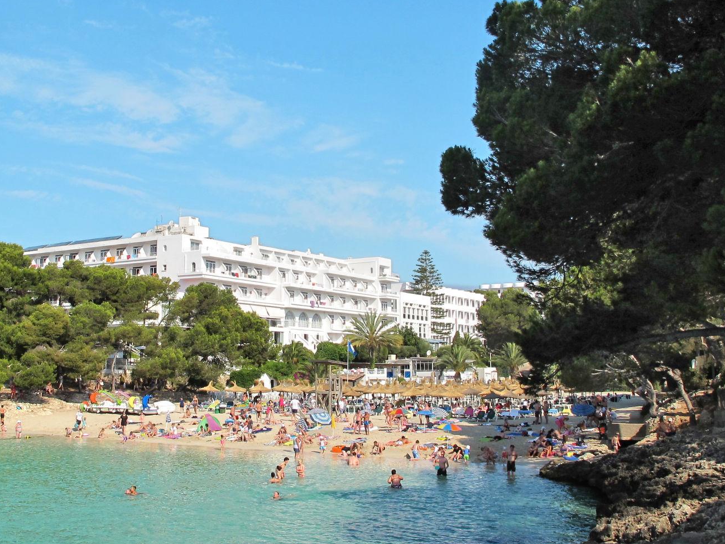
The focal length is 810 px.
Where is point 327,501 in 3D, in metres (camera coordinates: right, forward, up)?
(-1.12, 25.40, -7.11)

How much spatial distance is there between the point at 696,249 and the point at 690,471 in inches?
478

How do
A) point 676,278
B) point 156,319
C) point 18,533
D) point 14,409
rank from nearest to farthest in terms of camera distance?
point 676,278 < point 18,533 < point 14,409 < point 156,319

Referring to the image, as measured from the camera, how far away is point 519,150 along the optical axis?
1330cm

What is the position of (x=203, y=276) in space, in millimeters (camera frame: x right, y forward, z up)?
(-14600, 73784, -390)

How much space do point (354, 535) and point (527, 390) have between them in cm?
557

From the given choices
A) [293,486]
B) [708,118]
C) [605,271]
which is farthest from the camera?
[293,486]

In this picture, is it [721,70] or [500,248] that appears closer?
[721,70]

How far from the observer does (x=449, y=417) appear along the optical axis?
51605 millimetres

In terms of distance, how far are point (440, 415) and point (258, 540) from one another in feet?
102

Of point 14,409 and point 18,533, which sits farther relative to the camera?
point 14,409

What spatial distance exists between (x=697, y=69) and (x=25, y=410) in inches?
1745

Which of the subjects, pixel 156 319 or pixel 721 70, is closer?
pixel 721 70

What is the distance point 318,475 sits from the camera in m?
31.3

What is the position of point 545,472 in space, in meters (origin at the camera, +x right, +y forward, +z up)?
(6.92, 32.01, -7.65)

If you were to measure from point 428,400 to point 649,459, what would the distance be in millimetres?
34500

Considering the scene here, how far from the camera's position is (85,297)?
5372cm

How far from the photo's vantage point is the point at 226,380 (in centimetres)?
6108

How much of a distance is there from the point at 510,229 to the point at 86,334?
42096 millimetres

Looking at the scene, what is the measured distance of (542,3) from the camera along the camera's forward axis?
14777 millimetres

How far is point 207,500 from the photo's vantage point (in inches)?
979

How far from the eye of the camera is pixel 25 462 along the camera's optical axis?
32130 millimetres

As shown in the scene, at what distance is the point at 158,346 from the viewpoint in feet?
176
